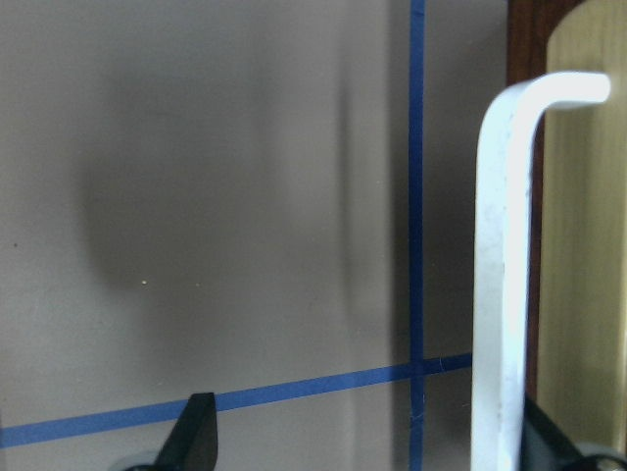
[request] Would a move to the left bring the gripper in line with the white handle?
[reply] nope
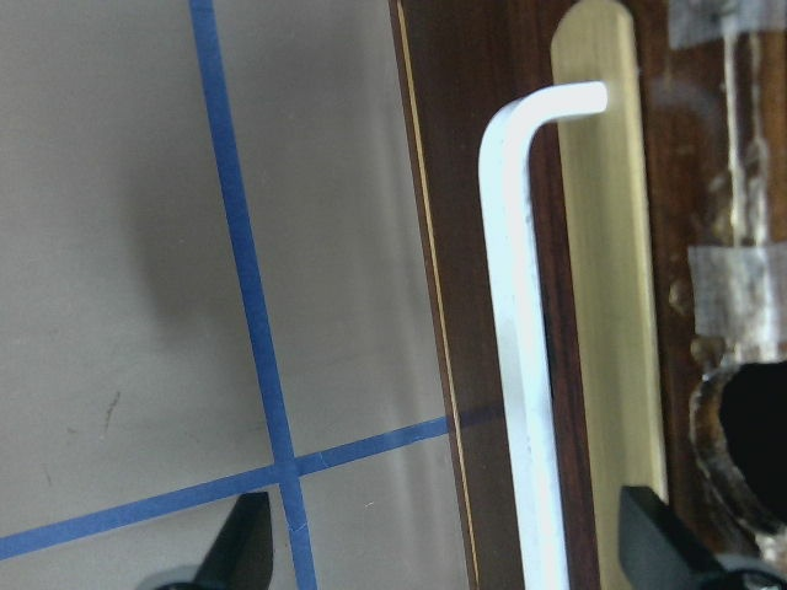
[request] Would a move to the left bring the gripper in line with the white handle?
[reply] nope
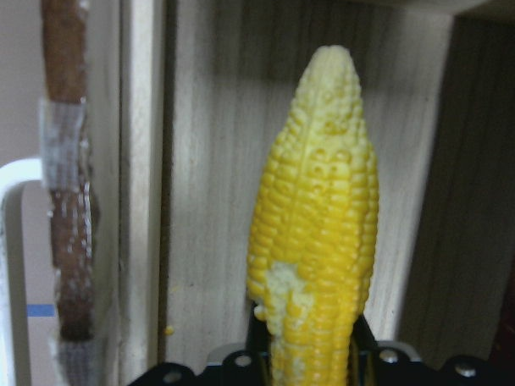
[request] Would a move to the left bring the gripper in line with the white handle?
[reply] yep
